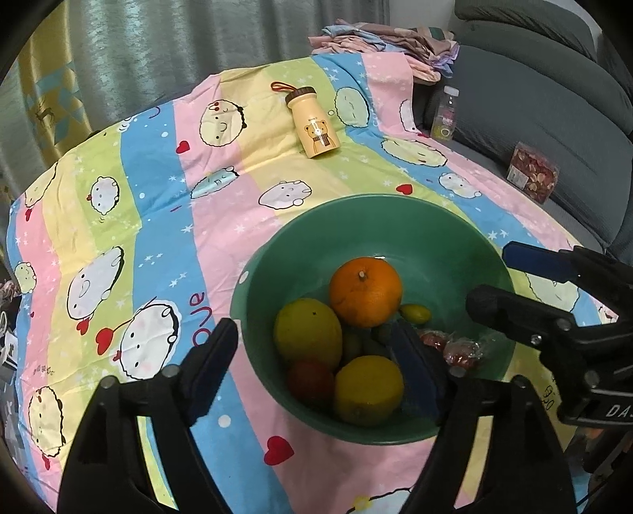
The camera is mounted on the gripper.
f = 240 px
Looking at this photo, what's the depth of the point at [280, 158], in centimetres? 45.5 centimetres.
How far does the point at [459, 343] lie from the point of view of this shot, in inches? 6.0 inches.
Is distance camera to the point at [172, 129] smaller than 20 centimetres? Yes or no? No.
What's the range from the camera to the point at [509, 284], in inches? 5.6 inches.
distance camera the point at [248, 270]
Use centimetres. 18.4 centimetres.
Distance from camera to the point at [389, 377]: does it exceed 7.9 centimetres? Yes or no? Yes.
